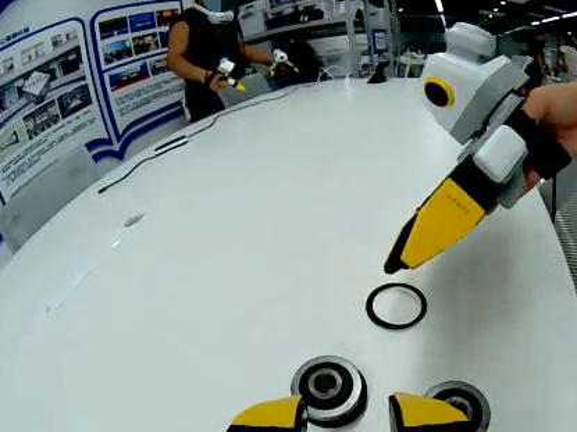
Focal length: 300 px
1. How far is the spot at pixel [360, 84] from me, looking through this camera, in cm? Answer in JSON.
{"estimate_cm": 136.2}
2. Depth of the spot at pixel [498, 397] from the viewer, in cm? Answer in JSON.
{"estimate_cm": 11.6}
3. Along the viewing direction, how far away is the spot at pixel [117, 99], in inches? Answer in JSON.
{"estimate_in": 74.3}
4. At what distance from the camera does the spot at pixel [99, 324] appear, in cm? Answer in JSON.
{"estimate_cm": 26.0}
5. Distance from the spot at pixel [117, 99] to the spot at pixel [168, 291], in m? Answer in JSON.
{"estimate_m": 2.265}
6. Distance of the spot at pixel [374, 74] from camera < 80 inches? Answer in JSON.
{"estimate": true}
